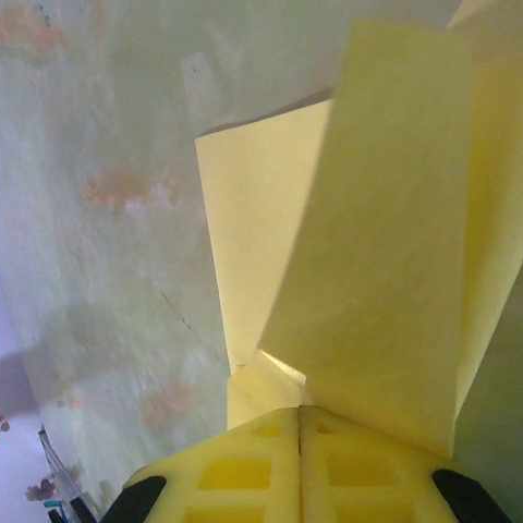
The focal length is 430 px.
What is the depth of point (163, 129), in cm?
11.1
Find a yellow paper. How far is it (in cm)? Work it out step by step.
Location: (367, 305)
Edge pixels: (354, 420), (381, 23)
Apparent span = sqrt((381 - 354)^2 + (420 - 23)^2) = 398 px
Real span: about 6.8 cm
Depth = focal length * real span / apparent span = 430 * 6.8 / 398 = 7.3 cm
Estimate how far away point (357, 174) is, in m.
0.067
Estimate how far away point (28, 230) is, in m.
0.289
